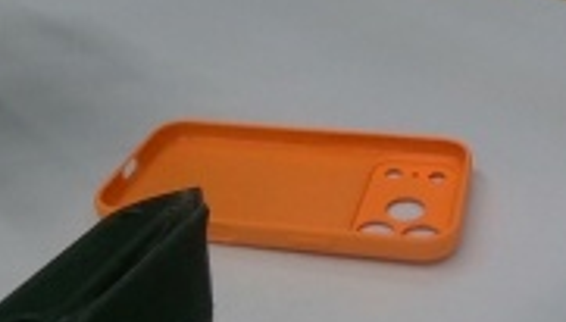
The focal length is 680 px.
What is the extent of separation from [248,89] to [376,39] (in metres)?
0.10

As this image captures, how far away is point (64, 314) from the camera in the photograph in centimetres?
6.9

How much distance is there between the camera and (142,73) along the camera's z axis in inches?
16.59

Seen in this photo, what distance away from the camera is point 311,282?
257 millimetres

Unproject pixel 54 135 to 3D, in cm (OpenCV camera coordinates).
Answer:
(-11.0, -1.2, 37.0)

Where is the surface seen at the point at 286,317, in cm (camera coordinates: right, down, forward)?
(0.2, 5.6, 24.5)

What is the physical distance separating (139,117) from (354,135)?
0.400ft

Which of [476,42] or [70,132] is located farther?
[476,42]

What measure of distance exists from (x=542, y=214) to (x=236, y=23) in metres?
0.27

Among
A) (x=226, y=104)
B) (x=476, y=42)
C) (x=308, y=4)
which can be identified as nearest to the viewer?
(x=226, y=104)

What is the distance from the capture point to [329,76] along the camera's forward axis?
15.73 inches

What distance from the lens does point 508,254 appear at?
256mm

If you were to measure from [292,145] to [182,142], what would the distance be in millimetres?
55

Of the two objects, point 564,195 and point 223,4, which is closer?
point 564,195

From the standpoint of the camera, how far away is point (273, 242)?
0.896ft

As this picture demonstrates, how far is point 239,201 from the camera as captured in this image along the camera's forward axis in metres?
0.30

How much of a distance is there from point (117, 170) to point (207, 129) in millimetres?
48

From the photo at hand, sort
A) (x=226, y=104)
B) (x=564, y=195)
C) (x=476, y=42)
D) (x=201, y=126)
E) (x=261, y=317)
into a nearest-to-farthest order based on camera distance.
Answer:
1. (x=261, y=317)
2. (x=564, y=195)
3. (x=201, y=126)
4. (x=226, y=104)
5. (x=476, y=42)

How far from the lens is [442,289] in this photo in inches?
9.64

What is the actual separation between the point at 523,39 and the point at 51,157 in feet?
0.93

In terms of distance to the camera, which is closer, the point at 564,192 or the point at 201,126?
the point at 564,192

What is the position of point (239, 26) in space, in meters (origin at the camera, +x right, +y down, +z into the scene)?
(-0.026, -0.089, 0.472)

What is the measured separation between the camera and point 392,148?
1.039ft
